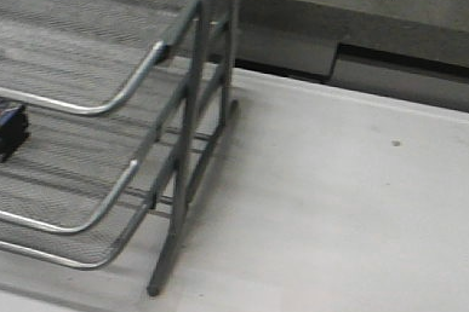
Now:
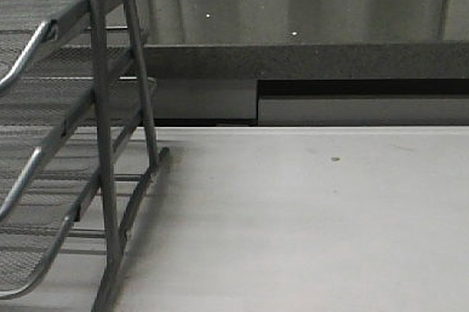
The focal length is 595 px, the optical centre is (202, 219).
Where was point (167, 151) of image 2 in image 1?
[236, 105]
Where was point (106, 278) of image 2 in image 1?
[166, 249]
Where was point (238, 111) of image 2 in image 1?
[312, 67]
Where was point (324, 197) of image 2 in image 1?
[376, 190]
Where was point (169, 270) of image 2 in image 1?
[221, 246]
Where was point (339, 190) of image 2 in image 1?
[393, 183]
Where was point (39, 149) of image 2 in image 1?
[134, 162]
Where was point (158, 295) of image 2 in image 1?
[208, 272]
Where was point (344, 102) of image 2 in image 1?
[420, 79]
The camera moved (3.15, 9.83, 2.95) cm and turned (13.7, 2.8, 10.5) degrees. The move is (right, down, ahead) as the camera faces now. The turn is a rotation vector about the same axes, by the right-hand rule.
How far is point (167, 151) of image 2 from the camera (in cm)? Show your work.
Match in image 1: (236, 105)
Lens distortion: small
Corrected for the turn = (236, 105) rotated by (-13.7, -2.8, -10.5) degrees = (199, 246)
Shift in y = 246 − 151 = 95 px
Pixels from centre = 246 − 219 = 27 px
Depth = (focal length × move down − pixels from centre × move ahead) / shift = (595 × 9.83 − 27 × 2.95) / 95 = (5848.85 − 79.65) / 95 = 5769.2 / 95 = 60.7 cm
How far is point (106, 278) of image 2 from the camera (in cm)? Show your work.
Match in image 1: (166, 249)
Lens distortion: small
Corrected for the turn = (166, 249) rotated by (-13.7, -2.8, -10.5) degrees = (154, 405)
Shift in y = 405 − 278 = 127 px
Pixels from centre = 405 − 219 = 186 px
Depth = (focal length × move down − pixels from centre × move ahead) / shift = (595 × 9.83 − 186 × 2.95) / 127 = (5848.85 − 548.7) / 127 = 5300.15 / 127 = 41.7 cm
